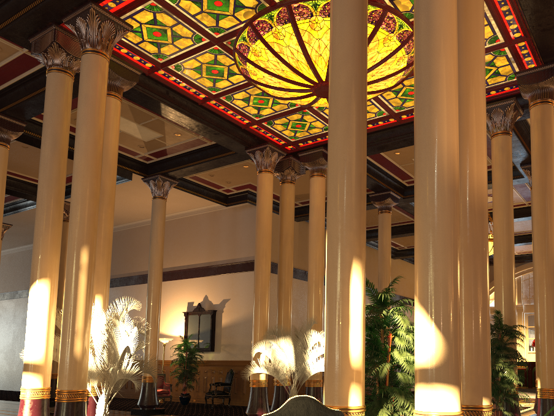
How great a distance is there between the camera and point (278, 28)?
8074 mm

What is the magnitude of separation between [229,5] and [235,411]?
965 cm

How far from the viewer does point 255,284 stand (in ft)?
36.7

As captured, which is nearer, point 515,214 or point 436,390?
point 436,390

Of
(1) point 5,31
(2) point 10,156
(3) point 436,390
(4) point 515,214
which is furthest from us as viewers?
(4) point 515,214

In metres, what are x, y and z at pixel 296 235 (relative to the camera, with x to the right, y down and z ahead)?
(0.67, 0.90, 17.70)

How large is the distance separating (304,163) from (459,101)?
7.11 m

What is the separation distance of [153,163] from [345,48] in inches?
376

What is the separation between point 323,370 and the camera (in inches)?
402

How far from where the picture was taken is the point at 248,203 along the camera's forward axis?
52.2 feet

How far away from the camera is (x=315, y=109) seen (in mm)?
10859

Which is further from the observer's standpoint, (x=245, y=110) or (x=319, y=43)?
(x=245, y=110)

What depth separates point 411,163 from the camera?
44.1 feet

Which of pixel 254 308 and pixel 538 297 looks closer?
pixel 538 297

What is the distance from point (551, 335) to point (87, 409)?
6871 millimetres

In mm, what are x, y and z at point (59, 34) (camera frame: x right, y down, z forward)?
(-3034, -2341, 8118)

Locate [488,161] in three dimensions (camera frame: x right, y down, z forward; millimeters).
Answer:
(5172, -1133, 13171)

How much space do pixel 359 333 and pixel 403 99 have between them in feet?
22.8

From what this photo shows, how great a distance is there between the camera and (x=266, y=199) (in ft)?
38.2

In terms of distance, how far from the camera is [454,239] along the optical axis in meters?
4.04

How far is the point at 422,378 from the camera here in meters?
3.79

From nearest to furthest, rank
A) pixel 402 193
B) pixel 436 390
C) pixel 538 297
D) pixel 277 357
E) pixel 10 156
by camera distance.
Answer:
pixel 436 390 → pixel 538 297 → pixel 277 357 → pixel 10 156 → pixel 402 193

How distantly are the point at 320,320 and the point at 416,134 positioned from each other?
24.0 ft
